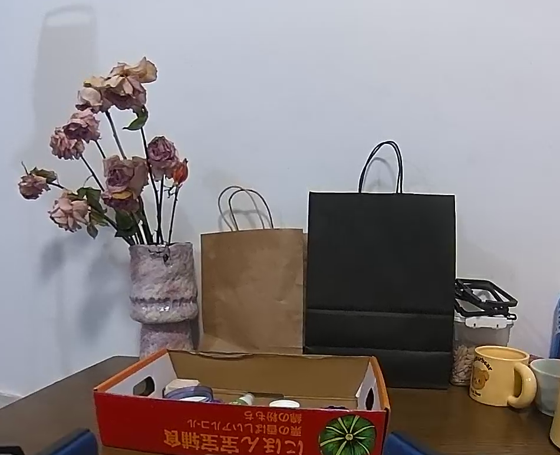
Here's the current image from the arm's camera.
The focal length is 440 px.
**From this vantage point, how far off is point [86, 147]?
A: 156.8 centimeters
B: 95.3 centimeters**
B: 95.3 centimeters

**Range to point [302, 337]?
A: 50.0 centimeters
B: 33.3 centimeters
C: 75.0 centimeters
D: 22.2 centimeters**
C: 75.0 centimeters

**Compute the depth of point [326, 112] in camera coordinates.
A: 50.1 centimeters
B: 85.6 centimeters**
B: 85.6 centimeters

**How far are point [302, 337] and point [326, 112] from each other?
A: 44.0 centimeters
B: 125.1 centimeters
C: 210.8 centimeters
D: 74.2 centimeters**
A: 44.0 centimeters

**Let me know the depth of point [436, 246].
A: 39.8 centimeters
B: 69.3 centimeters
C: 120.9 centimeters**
B: 69.3 centimeters

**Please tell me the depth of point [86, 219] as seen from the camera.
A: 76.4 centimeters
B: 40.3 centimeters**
A: 76.4 centimeters

